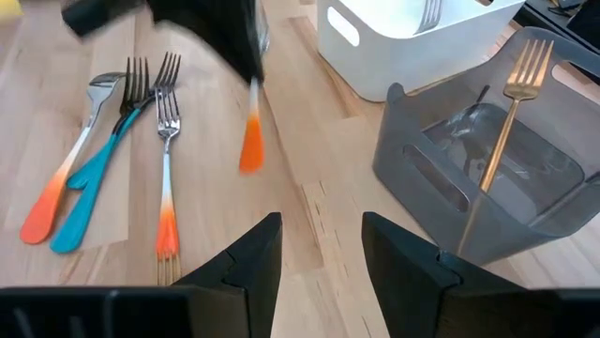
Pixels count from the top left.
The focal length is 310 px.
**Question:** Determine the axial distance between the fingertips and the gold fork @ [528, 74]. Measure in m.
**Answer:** Estimated 0.185 m.

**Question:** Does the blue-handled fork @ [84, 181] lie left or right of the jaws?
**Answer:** Left for the blue-handled fork @ [84, 181].

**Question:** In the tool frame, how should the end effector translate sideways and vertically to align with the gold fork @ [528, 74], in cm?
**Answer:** You'd move 19.4 cm to the right and 4.2 cm up.

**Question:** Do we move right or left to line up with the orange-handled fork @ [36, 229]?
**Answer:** From what I can see, left.

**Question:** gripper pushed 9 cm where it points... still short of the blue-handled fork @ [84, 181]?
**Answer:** Yes.

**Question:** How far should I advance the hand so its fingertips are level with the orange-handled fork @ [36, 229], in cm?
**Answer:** Roughly 10.4 cm.

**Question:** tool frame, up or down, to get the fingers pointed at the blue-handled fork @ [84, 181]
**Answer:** Move the gripper down.

